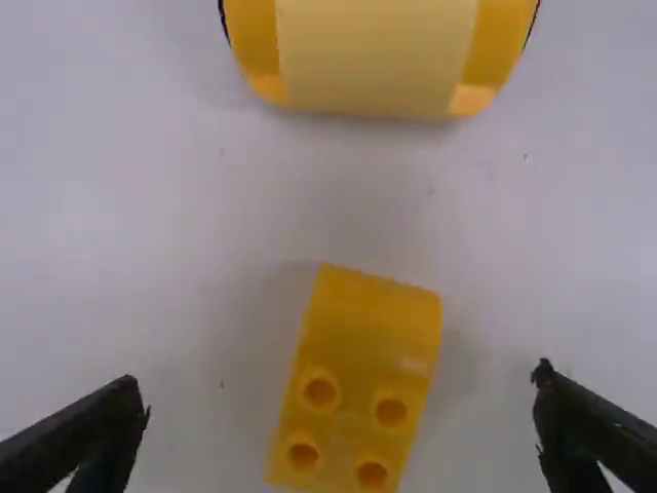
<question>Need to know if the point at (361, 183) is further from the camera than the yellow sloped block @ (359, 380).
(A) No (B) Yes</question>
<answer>B</answer>
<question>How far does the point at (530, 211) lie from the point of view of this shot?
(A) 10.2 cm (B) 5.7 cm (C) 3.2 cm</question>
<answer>A</answer>
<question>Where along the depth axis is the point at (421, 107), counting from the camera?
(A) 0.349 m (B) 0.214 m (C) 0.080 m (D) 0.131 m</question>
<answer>C</answer>
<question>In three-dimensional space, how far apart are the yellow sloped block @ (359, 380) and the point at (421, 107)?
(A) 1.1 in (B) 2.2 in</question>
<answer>B</answer>
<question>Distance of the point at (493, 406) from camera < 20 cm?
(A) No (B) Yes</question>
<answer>B</answer>
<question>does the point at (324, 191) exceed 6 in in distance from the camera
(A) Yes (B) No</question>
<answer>B</answer>
